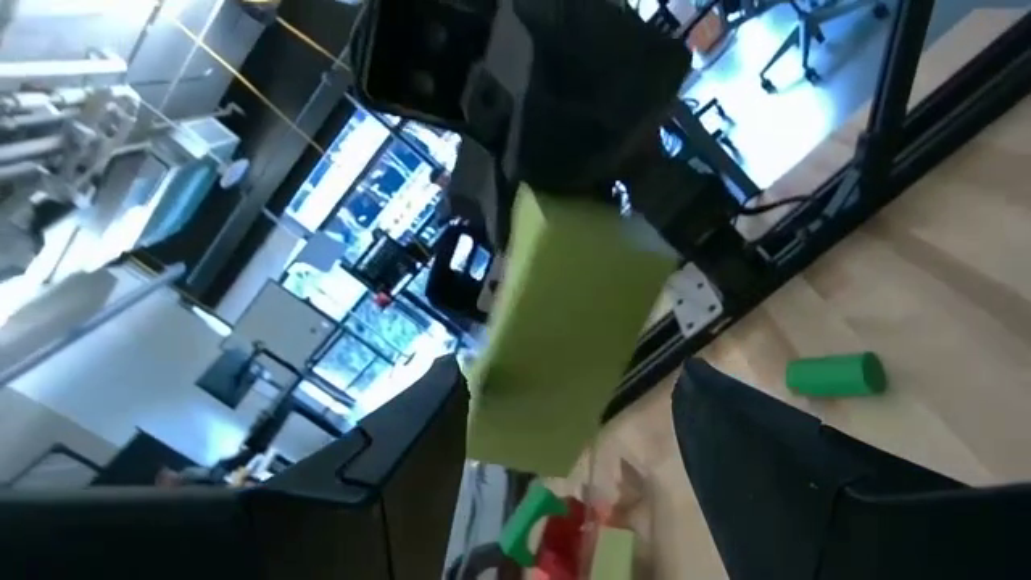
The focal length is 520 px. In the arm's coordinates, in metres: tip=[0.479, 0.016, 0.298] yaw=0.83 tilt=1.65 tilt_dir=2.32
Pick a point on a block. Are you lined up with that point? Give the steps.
Block: pixel (563, 323)
Spot straight below the gripper: (568, 386)
Error right in the picture: about 0.008 m
Error up in the picture: about 0.002 m
Picture right, in the arm's axes = (cos(yaw), sin(yaw)) = (cos(0.83), sin(0.83)) = (0.675, 0.738)
Picture up, in the arm's axes = (-sin(yaw), cos(yaw)) = (-0.738, 0.675)
Move = error right * picture right + error up * picture up = 0.008 * (0.675, 0.738) + 0.002 * (-0.738, 0.675) = (0.004, 0.007) m
Goal = tip + move = (0.479, 0.016) + (0.004, 0.007) = (0.483, 0.023) m
Distance to move = sqrt(0.004^2 + 0.007^2) = 0.008 m
Lined up (within 0.02 m)? 0.008 < 0.02, so yes
